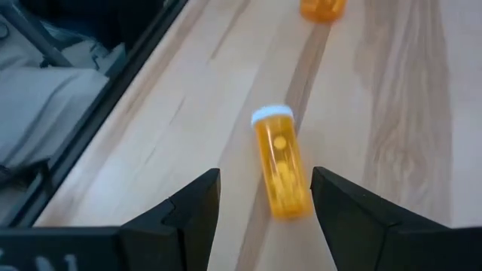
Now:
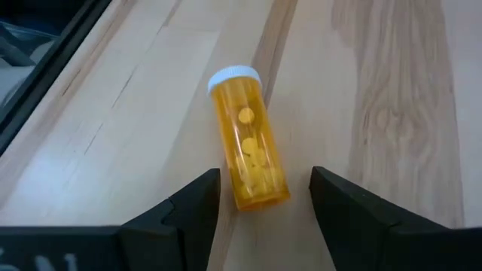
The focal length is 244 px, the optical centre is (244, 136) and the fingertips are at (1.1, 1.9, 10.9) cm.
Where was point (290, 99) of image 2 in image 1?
[316, 132]
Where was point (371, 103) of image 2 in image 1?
[382, 140]
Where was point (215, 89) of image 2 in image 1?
[257, 123]
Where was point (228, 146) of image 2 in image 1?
[266, 168]
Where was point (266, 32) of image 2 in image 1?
[298, 72]
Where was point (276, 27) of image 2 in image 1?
[306, 67]
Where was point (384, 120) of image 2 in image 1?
[392, 155]
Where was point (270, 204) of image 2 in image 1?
[296, 214]
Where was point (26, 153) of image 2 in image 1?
[99, 159]
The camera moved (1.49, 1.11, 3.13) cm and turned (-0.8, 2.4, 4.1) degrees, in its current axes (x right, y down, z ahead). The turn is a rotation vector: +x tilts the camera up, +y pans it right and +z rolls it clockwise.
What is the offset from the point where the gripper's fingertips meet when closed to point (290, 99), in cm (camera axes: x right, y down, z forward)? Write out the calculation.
Same point in image 1: (316, 132)
Lens distortion: small
Corrected for the turn = (316, 132) rotated by (0.8, -2.4, -4.1) degrees = (304, 124)
Parallax in y = 124 - 99 = 25 px
Pixels from centre = 124 - 136 = -12 px
Depth = (focal length * move down - pixels from centre * move ahead) / parallax = (244 * 1.11 - (-12) * 3.13) / 25 = (270.84 - (-37.56)) / 25 = 308.4 / 25 = 12.3 cm
Right of the camera = (x - centre x) * depth / focal length = (290 - 244) * 12.3 / 244 = 2.3 cm
Down from the camera = (y - centre y) * depth / focal length = (99 - 136) * 12.3 / 244 = -1.9 cm
Offset = (right, down, depth) - fingertips = (2.3, -1.9, 12.3) - (1.1, 1.9, 10.9) = (1.2, -3.8, 1.4) cm
If I closed now, would that point be between the fingertips? no
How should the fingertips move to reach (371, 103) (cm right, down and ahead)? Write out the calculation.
Same point in image 1: (382, 140)
Lens distortion: small
Corrected for the turn = (382, 140) rotated by (0.8, -2.4, -4.1) degrees = (369, 127)
Parallax in y = 127 - 103 = 24 px
Pixels from centre = 127 - 136 = -9 px
Depth = (focal length * move down - pixels from centre * move ahead) / parallax = (244 * 1.11 - (-9) * 3.13) / 24 = (270.84 - (-28.17)) / 24 = 299.01 / 24 = 12.5 cm
Right of the camera = (x - centre x) * depth / focal length = (371 - 244) * 12.5 / 244 = 6.5 cm
Down from the camera = (y - centre y) * depth / focal length = (103 - 136) * 12.5 / 244 = -1.7 cm
Offset = (right, down, depth) - fingertips = (6.5, -1.7, 12.5) - (1.1, 1.9, 10.9) = (5.4, -3.6, 1.6) cm
If I closed now, would that point be between the fingertips? no
